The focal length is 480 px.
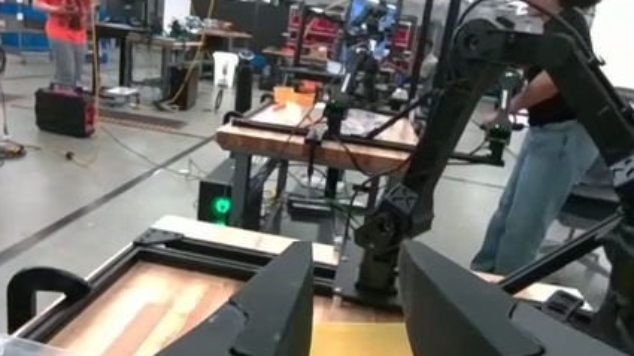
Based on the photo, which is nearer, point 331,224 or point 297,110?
point 297,110

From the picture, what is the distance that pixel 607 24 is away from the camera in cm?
460.0

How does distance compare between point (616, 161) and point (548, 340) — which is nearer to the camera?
point (548, 340)

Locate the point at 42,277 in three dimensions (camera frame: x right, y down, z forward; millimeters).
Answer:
(-341, 124, 596)

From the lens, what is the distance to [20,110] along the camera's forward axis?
5.008 meters

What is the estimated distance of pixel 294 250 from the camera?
0.099 m

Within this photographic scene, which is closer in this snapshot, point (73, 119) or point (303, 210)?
point (303, 210)

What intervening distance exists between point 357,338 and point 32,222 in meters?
2.781

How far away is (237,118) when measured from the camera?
198.2 cm

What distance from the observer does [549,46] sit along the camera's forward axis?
523 millimetres

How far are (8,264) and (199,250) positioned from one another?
6.733 ft

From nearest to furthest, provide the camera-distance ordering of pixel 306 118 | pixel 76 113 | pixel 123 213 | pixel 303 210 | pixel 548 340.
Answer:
pixel 548 340, pixel 306 118, pixel 303 210, pixel 123 213, pixel 76 113

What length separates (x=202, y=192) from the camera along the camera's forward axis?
2.304 meters

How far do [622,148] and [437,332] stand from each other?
510 millimetres

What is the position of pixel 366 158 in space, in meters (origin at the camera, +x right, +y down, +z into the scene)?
(0.173, -0.068, 1.707)

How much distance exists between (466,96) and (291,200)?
7.429 feet

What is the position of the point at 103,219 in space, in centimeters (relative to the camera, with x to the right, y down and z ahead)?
(-130.0, 25.5, 293.6)

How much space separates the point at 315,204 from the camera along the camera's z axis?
280.1cm

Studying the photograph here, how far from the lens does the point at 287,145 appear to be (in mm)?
1755

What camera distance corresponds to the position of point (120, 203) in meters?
3.213

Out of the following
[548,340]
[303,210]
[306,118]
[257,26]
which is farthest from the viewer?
[257,26]

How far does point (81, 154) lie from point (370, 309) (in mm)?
3973

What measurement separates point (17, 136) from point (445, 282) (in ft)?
16.512
